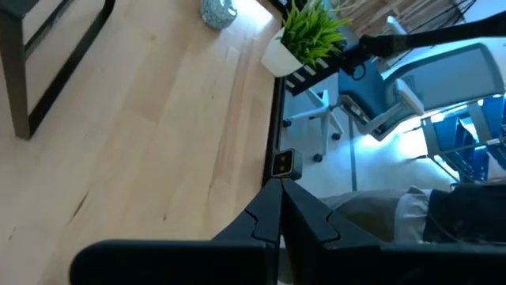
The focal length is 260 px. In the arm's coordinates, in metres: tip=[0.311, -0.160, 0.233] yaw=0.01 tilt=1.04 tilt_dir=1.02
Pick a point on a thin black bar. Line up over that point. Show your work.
Thin black bar: at (14, 51)
Where the gripper would land: (116, 239)
Gap right in the picture ≈ -0.109 m
Gap up in the picture ≈ 0.073 m
Picture right, in the arm's axes = (cos(yaw), sin(yaw)) = (cos(0.01), sin(0.01)) = (1.000, 0.010)
Picture up, in the arm's axes = (-sin(yaw), cos(yaw)) = (-0.010, 1.000)
Move = gap right × picture right + gap up × picture up = -0.109 × (1.000, 0.010) + 0.073 × (-0.010, 1.000) = (-0.110, 0.072) m
New position = tip + move = (0.311, -0.160) + (-0.110, 0.072) = (0.201, -0.088) m
Distance to move = √((-0.110)² + 0.072²) = 0.131 m
Lined up to begin with (within 0.02 m)? 0.131 ≥ 0.02, so no
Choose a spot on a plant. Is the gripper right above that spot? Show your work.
Plant: at (311, 36)
Where the gripper would land: (116, 239)
Gap right in the picture ≈ 0.201 m
Gap up in the picture ≈ 0.336 m
Picture right, in the arm's axes = (cos(yaw), sin(yaw)) = (cos(0.01), sin(0.01)) = (1.000, 0.010)
Picture up, in the arm's axes = (-sin(yaw), cos(yaw)) = (-0.010, 1.000)
Move = gap right × picture right + gap up × picture up = 0.201 × (1.000, 0.010) + 0.336 × (-0.010, 1.000) = (0.198, 0.338) m
New position = tip + move = (0.311, -0.160) + (0.198, 0.338) = (0.509, 0.178) m
Distance to move = √(0.198² + 0.338²) = 0.392 m
Lined up (within 0.02 m)? 0.392 ≥ 0.02, so no
